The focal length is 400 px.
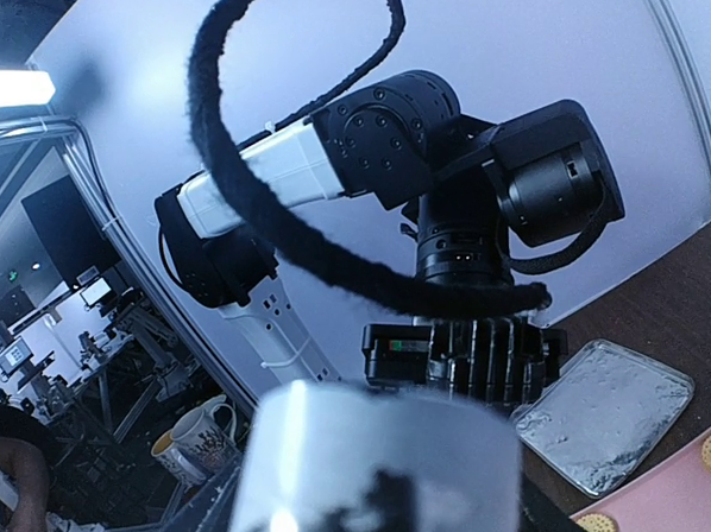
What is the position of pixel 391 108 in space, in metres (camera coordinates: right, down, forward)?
(0.019, -0.081, 0.196)

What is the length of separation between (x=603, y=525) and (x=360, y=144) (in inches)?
15.59

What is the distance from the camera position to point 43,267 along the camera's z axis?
3.41m

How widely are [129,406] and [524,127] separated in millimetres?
4089

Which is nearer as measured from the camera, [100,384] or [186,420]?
[186,420]

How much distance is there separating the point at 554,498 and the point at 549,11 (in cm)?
65.9

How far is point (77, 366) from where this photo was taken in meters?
3.06

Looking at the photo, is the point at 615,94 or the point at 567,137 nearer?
the point at 567,137

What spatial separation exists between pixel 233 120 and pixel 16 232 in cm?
444.3

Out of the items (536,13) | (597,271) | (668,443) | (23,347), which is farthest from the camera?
(23,347)

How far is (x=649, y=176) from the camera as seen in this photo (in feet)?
1.83

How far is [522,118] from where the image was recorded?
0.19 m

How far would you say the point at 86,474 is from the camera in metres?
2.31

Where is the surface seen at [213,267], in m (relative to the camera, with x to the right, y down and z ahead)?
(-0.131, 0.002, 0.358)

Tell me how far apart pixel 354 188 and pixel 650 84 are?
2.052ft

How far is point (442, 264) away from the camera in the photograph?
21.0 cm

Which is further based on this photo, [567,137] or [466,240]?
[466,240]

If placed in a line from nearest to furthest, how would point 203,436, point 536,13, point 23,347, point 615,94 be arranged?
point 536,13 < point 615,94 < point 203,436 < point 23,347

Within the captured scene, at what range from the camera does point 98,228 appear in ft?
2.37

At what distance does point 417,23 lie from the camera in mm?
503

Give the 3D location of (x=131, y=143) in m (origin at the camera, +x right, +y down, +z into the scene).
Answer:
(-0.382, -0.207, 0.593)

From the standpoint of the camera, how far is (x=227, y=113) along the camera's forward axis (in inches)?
22.41

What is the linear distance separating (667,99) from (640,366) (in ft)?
1.52
